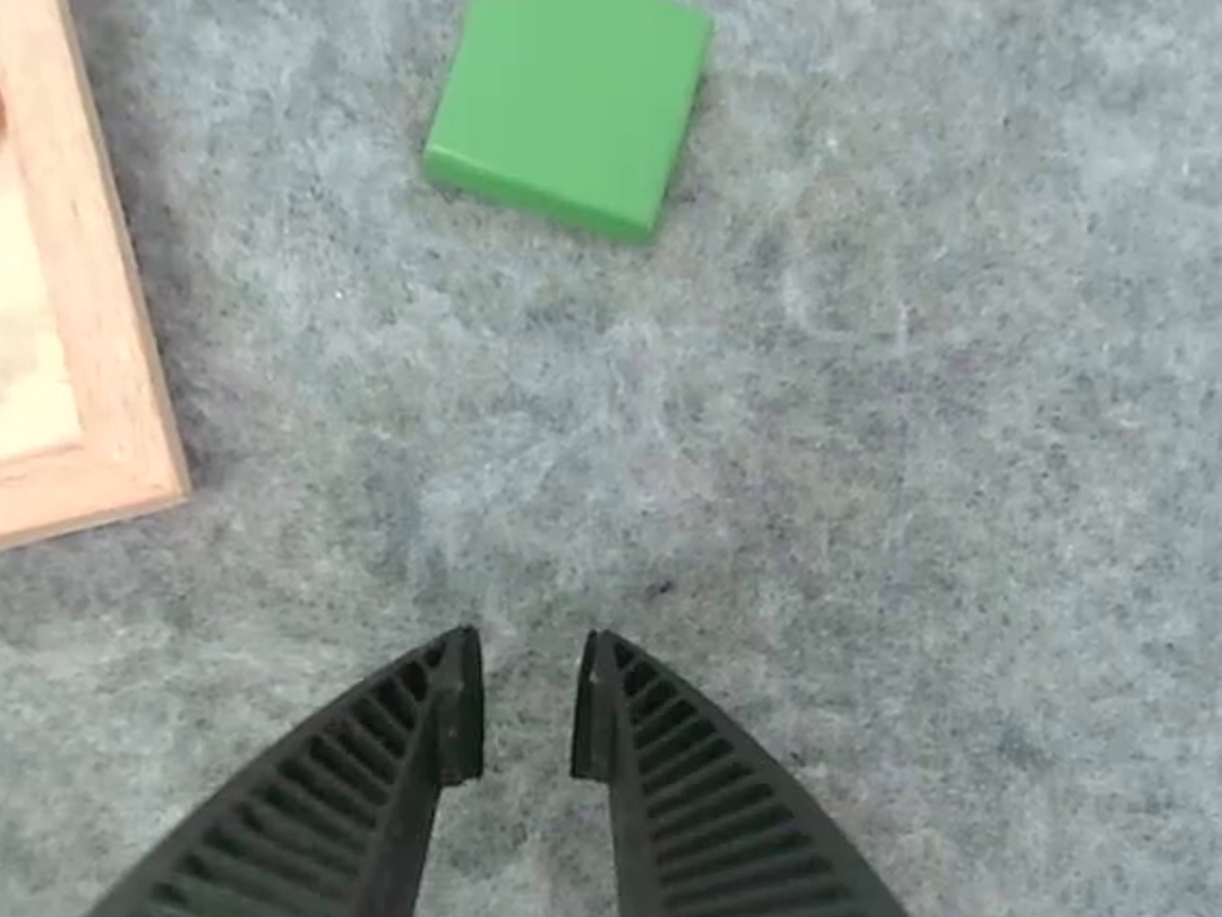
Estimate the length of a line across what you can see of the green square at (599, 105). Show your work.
Real size ≈ 3.5 cm
Endpoints: (454, 61), (684, 131)
Size in the image = √((684 − 454)² + (131 − 61)²) = 240 px
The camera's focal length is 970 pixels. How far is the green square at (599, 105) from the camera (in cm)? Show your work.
Distance from the camera = focal length × real size ÷ size in the image = 970 × 3.5 ÷ 240 = 14.1 cm
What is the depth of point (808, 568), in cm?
15.4
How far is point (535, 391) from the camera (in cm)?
14.9
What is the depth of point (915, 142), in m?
0.163
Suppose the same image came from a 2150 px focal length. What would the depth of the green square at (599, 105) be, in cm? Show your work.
Distance from the camera = focal length × real size ÷ size in the image = 2150 × 3.5 ÷ 240 = 31.4 cm
